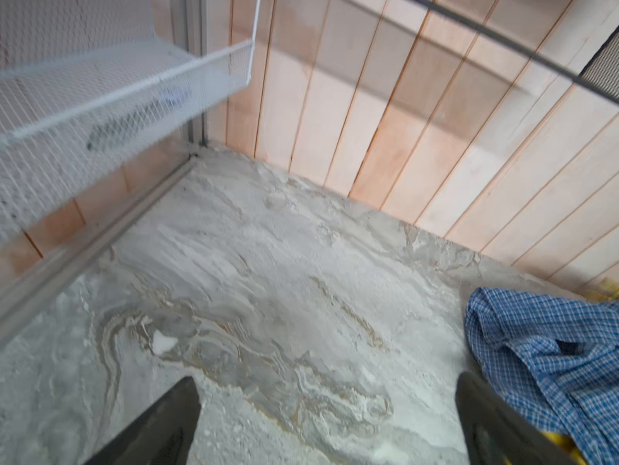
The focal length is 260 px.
To bring the tool in line with the blue checked shirt at (589, 363), nudge it right.
Ignoring sideways offset, the blue checked shirt at (589, 363) is ahead of the fingertips along the tool axis by 12.3 cm.
